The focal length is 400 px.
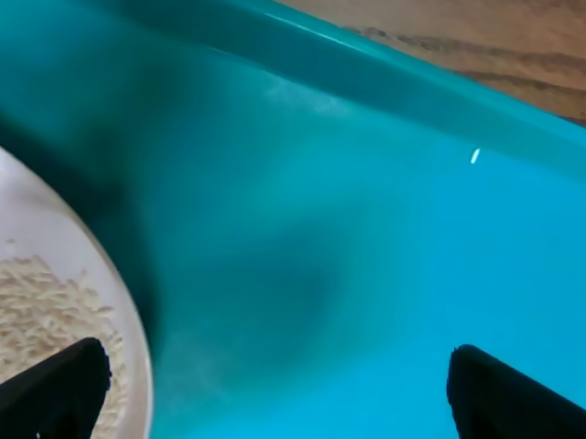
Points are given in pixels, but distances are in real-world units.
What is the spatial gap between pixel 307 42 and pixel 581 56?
0.353 ft

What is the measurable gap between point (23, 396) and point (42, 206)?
0.232ft

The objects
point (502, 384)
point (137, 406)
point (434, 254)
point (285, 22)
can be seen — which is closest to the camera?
point (502, 384)

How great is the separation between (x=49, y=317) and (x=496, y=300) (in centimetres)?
17.0

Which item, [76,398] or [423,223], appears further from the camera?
[423,223]

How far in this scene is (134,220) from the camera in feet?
0.426

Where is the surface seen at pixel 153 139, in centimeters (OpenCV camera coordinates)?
(-4.4, -2.5, 12.4)

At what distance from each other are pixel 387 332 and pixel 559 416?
0.101m

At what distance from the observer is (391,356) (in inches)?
6.56

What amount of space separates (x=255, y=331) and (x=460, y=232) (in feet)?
0.289

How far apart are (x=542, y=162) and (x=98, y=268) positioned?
0.536 ft

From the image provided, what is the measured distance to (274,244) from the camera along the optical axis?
14.2cm

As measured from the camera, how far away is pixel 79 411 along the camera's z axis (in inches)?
3.22

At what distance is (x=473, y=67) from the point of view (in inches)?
5.55

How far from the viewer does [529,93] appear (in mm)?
148

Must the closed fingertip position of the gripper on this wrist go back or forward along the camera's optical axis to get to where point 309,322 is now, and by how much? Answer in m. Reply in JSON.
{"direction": "forward", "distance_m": 0.059}

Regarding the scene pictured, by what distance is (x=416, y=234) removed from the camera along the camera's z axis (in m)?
0.152

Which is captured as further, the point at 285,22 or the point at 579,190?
the point at 579,190

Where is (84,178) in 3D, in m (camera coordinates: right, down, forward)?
(-0.066, -0.013, 0.123)

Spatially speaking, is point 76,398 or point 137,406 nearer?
point 76,398

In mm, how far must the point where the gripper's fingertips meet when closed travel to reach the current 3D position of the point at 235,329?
57

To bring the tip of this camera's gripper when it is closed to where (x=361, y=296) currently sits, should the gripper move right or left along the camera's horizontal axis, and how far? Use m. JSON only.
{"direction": "right", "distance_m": 0.031}

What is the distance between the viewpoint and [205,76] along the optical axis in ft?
0.400

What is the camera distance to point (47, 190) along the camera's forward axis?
117 millimetres

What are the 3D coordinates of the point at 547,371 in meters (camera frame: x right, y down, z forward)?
(0.118, 0.071, 0.187)

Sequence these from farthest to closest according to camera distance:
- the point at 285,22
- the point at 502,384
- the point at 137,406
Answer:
the point at 137,406, the point at 285,22, the point at 502,384

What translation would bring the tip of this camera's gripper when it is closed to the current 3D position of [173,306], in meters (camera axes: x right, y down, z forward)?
(-0.039, -0.003, 0.046)
